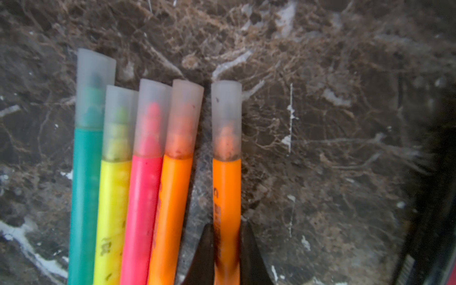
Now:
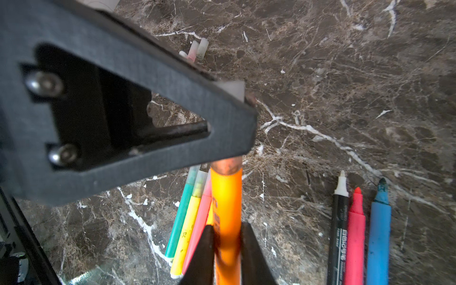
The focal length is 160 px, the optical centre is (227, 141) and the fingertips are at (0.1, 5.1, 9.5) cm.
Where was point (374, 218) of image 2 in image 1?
out of view
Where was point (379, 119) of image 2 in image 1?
out of view
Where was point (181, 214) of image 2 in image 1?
[84, 200]
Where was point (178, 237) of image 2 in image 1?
[93, 252]
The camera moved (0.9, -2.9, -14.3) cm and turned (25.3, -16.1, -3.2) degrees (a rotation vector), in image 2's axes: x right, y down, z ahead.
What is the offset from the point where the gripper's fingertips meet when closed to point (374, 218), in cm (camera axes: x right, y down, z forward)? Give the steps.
Same point in image 1: out of view, so can't triangulate
Depth by eye ≈ 16.1 cm
Right of the camera ≈ 14.9 cm
Down from the camera ≈ 7.2 cm
From the fingertips = (right, down, depth) − fingertips = (14.9, 7.2, 16.1) − (0.1, 5.1, 9.5) = (14.8, 2.1, 6.6) cm
Would closing now pinch that exact spot? no
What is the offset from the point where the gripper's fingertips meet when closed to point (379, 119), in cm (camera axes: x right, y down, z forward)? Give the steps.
Same point in image 1: out of view, so can't triangulate
Depth by eye ≈ 19.2 cm
Right of the camera ≈ 18.4 cm
Down from the camera ≈ -2.5 cm
From the fingertips = (right, down, depth) − fingertips = (18.4, -2.5, 19.2) − (0.1, 5.1, 9.5) = (18.3, -7.6, 9.7) cm
Would closing now pinch that exact spot? no
